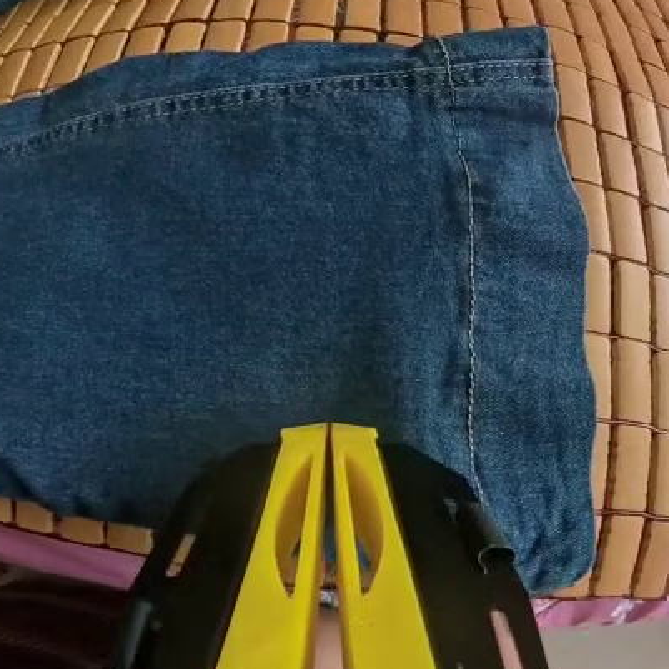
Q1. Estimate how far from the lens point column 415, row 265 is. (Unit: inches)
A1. Depth: 7.2 inches.

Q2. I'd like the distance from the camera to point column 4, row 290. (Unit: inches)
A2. Roughly 7.1 inches from the viewpoint.

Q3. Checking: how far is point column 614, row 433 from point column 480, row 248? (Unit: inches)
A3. roughly 3.9 inches

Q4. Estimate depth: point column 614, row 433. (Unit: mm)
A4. I'd say 179 millimeters.

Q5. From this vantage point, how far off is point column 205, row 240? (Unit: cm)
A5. Maybe 18.5 centimeters.

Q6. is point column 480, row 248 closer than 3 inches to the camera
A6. No.

